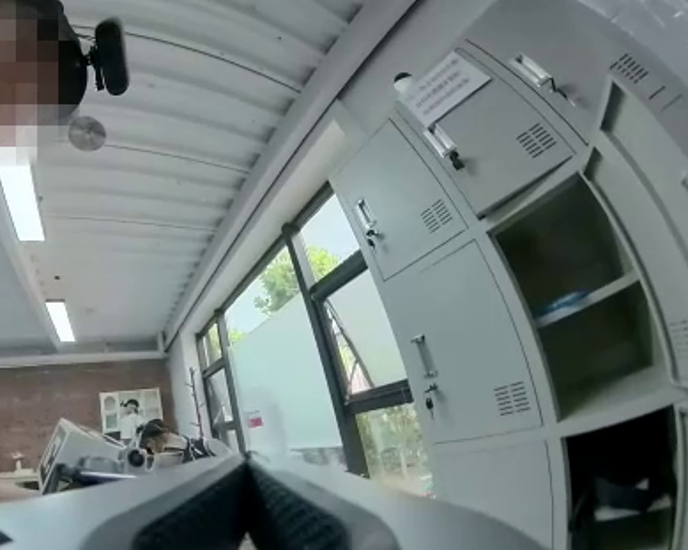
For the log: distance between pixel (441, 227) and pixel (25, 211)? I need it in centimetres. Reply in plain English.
As the crow flies, pixel (441, 227) to pixel (25, 211) is 211.8 centimetres.
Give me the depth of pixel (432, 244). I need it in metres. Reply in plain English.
The estimated depth of pixel (432, 244) from the camera is 0.726 metres.
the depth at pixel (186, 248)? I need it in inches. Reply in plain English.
Pixel (186, 248) sits 99.2 inches from the camera.
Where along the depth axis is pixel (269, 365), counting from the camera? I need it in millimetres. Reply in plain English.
Pixel (269, 365) is at a depth of 2445 millimetres.
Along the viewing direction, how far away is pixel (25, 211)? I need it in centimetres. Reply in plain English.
The camera is separated from pixel (25, 211) by 89.2 centimetres.
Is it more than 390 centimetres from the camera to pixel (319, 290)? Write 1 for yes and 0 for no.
0
